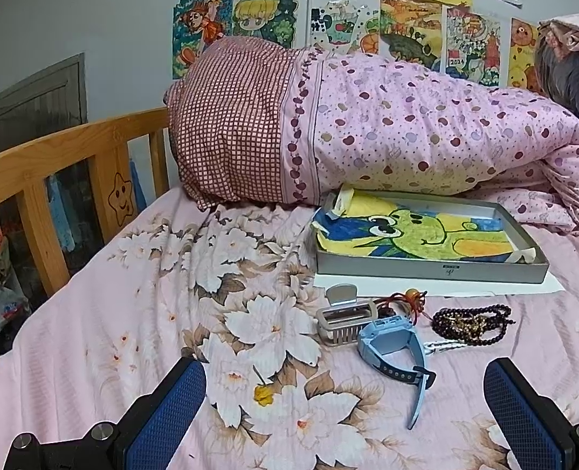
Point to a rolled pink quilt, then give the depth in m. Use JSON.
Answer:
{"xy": [393, 146], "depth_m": 0.547}

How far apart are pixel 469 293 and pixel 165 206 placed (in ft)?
1.813

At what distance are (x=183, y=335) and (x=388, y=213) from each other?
44.2 cm

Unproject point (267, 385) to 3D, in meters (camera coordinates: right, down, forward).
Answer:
(-0.023, 0.134, 0.276)

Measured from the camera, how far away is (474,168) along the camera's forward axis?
528mm

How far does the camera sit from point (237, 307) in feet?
1.268

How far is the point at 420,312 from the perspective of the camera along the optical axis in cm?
36.0

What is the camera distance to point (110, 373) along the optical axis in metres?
0.273

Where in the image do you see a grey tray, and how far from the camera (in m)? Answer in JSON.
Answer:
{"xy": [431, 272], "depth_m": 0.416}

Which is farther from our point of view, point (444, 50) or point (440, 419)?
point (444, 50)

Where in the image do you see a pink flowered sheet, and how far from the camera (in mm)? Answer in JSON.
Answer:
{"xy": [285, 442], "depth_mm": 218}

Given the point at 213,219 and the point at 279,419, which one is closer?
the point at 279,419

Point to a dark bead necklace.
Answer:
(468, 322)

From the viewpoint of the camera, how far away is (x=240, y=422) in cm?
23.8

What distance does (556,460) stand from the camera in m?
0.043

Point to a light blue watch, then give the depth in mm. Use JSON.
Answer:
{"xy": [393, 353], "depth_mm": 301}

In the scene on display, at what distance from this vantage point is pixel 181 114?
2.123ft

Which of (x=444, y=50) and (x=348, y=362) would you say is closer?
(x=348, y=362)

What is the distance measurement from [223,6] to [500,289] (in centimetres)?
133.1

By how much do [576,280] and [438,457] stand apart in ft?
1.279

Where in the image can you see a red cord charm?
[406,299]

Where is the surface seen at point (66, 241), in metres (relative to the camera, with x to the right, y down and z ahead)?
(-1.209, 0.005, 1.485)

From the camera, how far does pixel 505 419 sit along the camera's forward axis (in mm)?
72
